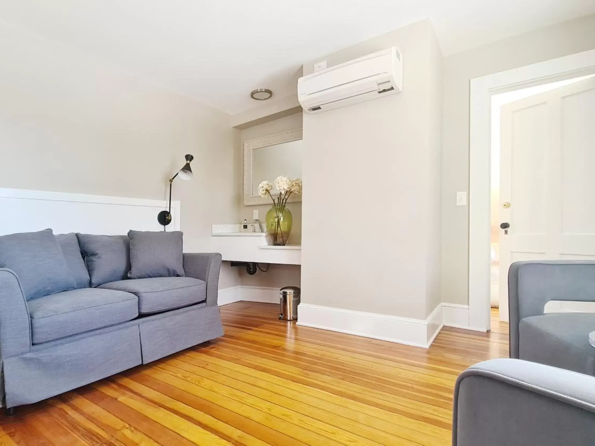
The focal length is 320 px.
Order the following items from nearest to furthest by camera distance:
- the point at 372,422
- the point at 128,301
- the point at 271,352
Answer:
the point at 372,422 → the point at 128,301 → the point at 271,352

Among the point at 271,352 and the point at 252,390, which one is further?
the point at 271,352

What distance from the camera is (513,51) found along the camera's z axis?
2.76 metres

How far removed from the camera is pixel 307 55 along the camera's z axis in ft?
9.28

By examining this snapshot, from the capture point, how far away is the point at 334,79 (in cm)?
258

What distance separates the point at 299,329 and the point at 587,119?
108 inches

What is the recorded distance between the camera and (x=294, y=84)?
3.32 meters

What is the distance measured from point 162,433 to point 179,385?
0.44m

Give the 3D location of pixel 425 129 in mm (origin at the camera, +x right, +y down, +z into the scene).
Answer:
(909, -674, 2458)

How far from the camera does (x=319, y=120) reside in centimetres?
290

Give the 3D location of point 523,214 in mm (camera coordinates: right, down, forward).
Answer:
(1995, -73, 3149)

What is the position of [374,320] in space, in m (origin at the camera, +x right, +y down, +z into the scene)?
(0.58, 0.76, 2.60)

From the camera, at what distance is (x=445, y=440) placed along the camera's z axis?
1.33 meters

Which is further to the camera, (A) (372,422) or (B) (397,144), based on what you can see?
(B) (397,144)

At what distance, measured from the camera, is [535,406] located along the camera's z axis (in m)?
0.46

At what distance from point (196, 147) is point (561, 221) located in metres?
3.42

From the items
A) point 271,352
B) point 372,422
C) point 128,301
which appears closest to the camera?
point 372,422

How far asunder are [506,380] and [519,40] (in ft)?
10.3

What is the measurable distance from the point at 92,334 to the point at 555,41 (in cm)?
374

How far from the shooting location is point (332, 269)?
2801mm

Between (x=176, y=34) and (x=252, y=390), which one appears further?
(x=176, y=34)

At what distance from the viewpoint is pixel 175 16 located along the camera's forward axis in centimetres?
217

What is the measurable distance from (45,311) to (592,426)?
1932mm
